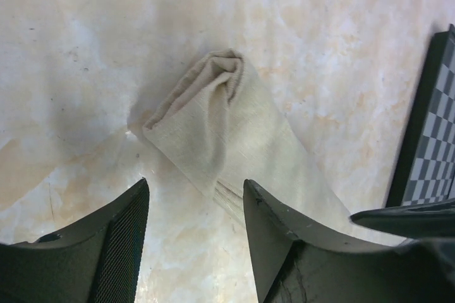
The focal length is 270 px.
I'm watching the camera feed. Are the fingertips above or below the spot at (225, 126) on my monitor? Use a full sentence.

In the camera image, the fingertips are below the spot at (225, 126).

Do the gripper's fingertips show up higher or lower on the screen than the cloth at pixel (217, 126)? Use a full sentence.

In the picture, the gripper's fingertips appear lower than the cloth at pixel (217, 126).

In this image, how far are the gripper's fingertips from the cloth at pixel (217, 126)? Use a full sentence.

The gap from the gripper tips to the cloth at pixel (217, 126) is around 37 millimeters.

